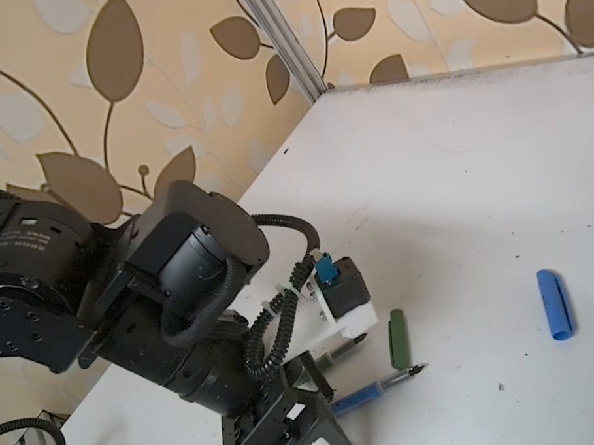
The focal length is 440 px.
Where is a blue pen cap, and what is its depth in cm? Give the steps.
Position in the image: (562, 326)
Edge pixels: (549, 270), (565, 339)
Size in pixels = sqrt((565 - 549)^2 + (339 - 270)^2) = 71 px
Actual size: about 5.6 cm
Distance = focal length * actual size / size in pixels = 440 * 5.6 / 71 = 34.7 cm
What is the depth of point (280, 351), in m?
0.295
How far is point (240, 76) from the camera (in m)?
0.828
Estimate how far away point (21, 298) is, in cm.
22.4
